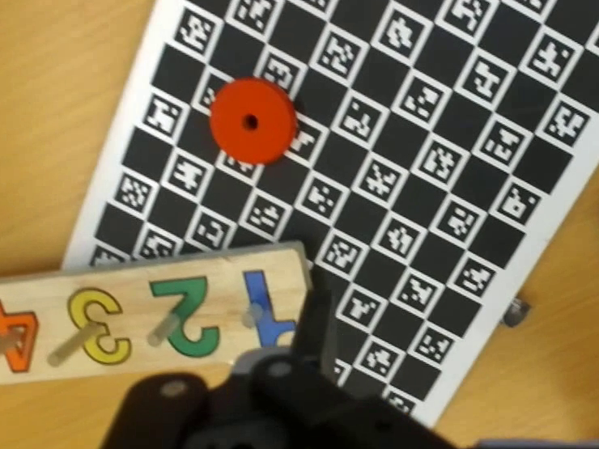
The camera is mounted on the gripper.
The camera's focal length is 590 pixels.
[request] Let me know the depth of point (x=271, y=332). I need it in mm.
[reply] The depth is 283 mm.
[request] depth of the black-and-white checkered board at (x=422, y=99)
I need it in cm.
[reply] 25 cm, roughly.
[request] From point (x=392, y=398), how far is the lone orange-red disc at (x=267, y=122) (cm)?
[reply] Straight line: 15 cm.
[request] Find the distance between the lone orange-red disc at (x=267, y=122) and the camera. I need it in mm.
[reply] The depth is 258 mm.
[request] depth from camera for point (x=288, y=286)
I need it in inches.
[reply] 11 in.
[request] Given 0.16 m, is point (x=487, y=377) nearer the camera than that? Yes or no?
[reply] No
